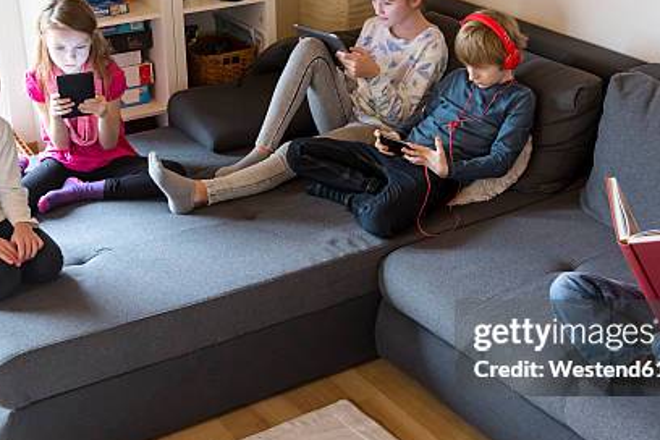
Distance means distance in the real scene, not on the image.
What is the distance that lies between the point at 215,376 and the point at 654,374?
1055 mm

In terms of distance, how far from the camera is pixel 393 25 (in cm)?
319

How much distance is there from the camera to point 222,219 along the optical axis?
2844mm

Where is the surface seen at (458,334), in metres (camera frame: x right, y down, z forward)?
(0.31, 0.27, 2.44)

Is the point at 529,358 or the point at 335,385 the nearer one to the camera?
the point at 529,358

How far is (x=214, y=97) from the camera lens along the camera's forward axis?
347 cm

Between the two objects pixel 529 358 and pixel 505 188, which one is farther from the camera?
pixel 505 188

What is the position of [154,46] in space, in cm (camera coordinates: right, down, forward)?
(-62, -62, 371)

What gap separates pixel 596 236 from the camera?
275 centimetres

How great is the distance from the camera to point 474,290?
250 cm

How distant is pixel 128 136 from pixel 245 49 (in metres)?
0.67

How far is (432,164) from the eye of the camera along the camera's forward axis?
2796mm

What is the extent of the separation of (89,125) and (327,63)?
735 mm

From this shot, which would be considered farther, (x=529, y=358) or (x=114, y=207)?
(x=114, y=207)

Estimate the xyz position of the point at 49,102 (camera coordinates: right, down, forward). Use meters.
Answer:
(-0.78, -0.33, 2.92)

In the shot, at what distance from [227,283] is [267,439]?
40 centimetres

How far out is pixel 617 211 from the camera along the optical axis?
2.12 metres

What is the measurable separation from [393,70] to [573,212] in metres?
0.73

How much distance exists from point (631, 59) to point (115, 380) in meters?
1.74

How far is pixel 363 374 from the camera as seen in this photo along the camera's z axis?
9.30ft

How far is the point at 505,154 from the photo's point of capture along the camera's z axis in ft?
9.29
